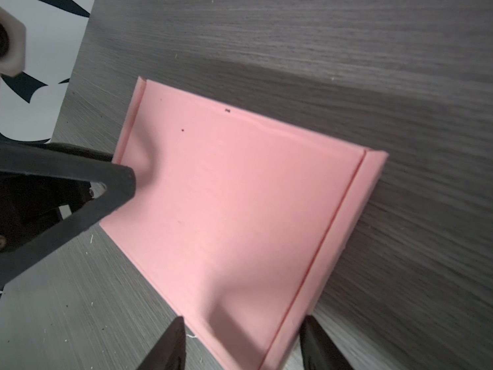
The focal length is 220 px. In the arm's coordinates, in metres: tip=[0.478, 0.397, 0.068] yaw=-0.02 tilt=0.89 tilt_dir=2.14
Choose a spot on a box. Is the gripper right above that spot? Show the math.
Box: at (250, 206)
Spot straight below the gripper: (241, 327)
Gap right in the image: about 0.008 m
Gap up in the image: about 0.048 m
Image right, in the arm's axes = (cos(yaw), sin(yaw)) = (cos(-0.02), sin(-0.02)) = (1.000, -0.020)
Image up, in the arm's axes = (-sin(yaw), cos(yaw)) = (0.020, 1.000)
Move = gap right * image right + gap up * image up = 0.008 * (1.000, -0.020) + 0.048 * (0.020, 1.000) = (0.009, 0.048) m
Goal = tip + move = (0.478, 0.397) + (0.009, 0.048) = (0.487, 0.445) m
Distance to move = sqrt(0.009^2 + 0.048^2) = 0.049 m
Lined up (within 0.02 m)? 0.049 >= 0.02, so no
